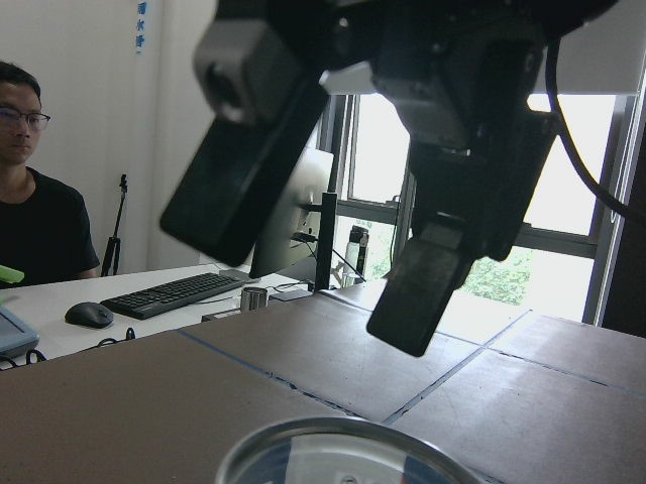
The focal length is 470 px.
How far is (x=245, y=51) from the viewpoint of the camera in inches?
3.63

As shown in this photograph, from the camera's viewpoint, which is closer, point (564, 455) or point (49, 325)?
point (564, 455)

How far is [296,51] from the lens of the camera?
98 millimetres

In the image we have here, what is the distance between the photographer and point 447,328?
96.8 cm

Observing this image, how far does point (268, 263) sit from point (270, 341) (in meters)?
0.345

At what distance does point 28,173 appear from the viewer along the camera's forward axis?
4.375ft

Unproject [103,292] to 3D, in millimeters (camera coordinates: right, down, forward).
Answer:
(-594, 130, 1268)

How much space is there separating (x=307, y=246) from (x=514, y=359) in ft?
2.234

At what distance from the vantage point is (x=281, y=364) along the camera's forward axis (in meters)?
0.700

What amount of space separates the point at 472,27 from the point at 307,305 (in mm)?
912

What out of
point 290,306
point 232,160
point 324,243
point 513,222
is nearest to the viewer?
point 232,160

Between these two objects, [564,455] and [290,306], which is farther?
[290,306]

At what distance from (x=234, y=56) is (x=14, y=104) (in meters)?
1.392

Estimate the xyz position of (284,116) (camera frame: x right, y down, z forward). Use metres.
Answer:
(-0.009, -0.029, 0.105)

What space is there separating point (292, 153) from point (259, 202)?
1.4cm

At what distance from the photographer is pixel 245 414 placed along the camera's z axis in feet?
1.799

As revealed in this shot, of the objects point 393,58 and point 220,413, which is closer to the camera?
point 393,58

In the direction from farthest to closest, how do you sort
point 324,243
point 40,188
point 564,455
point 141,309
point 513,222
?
point 40,188 > point 324,243 > point 141,309 > point 564,455 > point 513,222

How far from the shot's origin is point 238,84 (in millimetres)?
94

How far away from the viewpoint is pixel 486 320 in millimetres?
1060

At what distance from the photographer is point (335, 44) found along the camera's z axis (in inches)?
4.14

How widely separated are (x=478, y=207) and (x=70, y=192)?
4.932 feet

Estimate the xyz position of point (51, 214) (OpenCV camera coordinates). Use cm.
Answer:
(-78.6, -8.8, 135.6)
